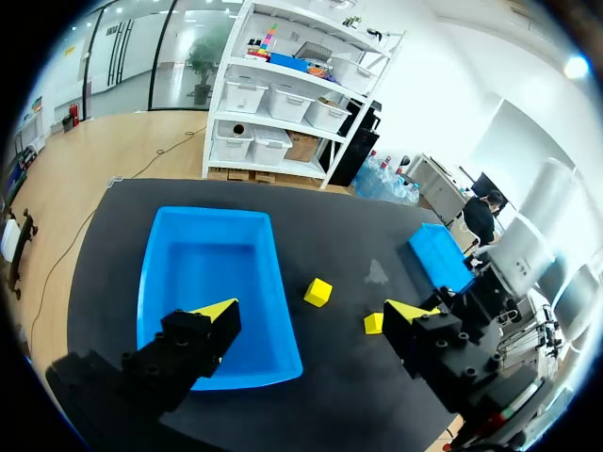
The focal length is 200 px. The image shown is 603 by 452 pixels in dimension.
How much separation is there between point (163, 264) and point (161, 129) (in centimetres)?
234.0

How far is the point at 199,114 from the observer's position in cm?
207.6

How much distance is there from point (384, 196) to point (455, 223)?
0.951 meters

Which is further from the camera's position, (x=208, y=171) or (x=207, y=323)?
(x=208, y=171)

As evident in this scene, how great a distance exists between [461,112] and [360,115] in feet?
7.552

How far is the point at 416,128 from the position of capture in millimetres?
2193

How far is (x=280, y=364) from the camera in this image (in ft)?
0.667

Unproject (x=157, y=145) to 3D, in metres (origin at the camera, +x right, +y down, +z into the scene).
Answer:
(-1.513, -0.840, 1.395)

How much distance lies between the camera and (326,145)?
1.884m

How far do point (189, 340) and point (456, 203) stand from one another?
329.4cm

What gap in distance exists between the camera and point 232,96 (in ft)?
3.374

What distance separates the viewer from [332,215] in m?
0.475

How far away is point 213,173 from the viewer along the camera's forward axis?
1434mm

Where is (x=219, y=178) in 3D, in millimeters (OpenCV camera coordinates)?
(-736, -417, 1438)

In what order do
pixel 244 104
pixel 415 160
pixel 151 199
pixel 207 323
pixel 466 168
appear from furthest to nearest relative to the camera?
pixel 466 168 > pixel 415 160 > pixel 244 104 > pixel 151 199 > pixel 207 323

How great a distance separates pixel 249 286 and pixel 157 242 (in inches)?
5.83

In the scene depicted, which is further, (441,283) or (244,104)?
(244,104)

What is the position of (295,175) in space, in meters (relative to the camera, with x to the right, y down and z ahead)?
(-0.148, -0.532, 1.877)

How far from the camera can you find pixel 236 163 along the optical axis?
1417 mm

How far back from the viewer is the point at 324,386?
0.215 metres

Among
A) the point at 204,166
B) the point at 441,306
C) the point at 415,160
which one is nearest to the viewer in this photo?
the point at 441,306

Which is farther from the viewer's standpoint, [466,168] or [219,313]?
[466,168]

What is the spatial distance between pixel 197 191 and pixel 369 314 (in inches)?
16.21
